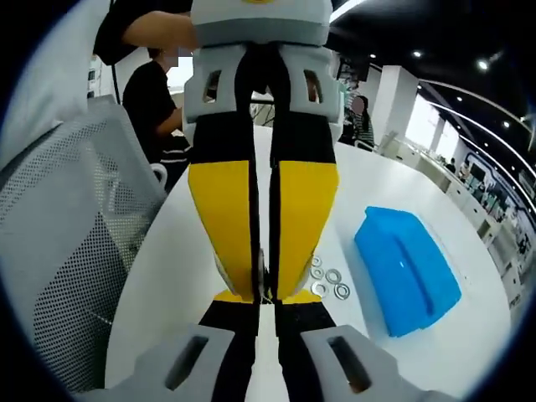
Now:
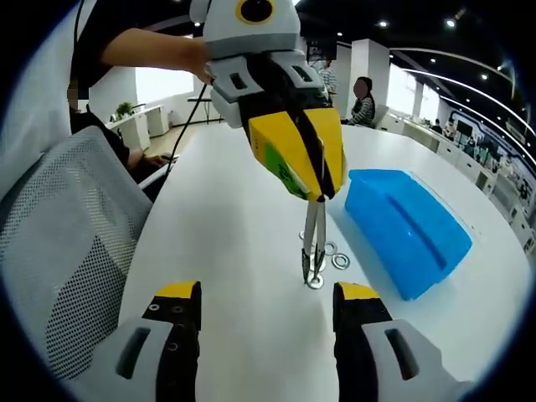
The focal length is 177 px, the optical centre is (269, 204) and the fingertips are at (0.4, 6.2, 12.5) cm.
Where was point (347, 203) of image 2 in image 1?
[357, 236]
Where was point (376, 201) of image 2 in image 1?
[383, 239]
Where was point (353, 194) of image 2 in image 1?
[365, 229]
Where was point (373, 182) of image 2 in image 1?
[385, 220]
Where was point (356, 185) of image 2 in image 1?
[369, 221]
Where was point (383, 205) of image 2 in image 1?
[389, 244]
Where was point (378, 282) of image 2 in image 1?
[372, 317]
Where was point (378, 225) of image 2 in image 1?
[382, 264]
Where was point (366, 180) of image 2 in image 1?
[379, 217]
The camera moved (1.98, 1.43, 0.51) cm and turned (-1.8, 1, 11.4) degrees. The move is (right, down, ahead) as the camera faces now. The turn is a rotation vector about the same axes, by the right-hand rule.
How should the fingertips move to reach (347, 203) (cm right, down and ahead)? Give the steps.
Same point in image 1: (357, 236)
Lens distortion: too large to triangulate
Estimated depth ≈ 21.9 cm
Right of the camera ≈ 10.3 cm
Down from the camera ≈ -0.2 cm
From the fingertips = (right, down, depth) − fingertips = (10.3, -0.2, 21.9) − (0.4, 6.2, 12.5) = (9.9, -6.4, 9.4) cm
Would closing now pinch that exact spot? no
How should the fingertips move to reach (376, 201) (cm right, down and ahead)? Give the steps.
Same point in image 1: (383, 239)
Lens distortion: too large to triangulate
Estimated depth ≈ 16.1 cm
Right of the camera ≈ 11.2 cm
Down from the camera ≈ -0.3 cm
From the fingertips = (right, down, depth) − fingertips = (11.2, -0.3, 16.1) − (0.4, 6.2, 12.5) = (10.8, -6.5, 3.6) cm
Would closing now pinch that exact spot? no
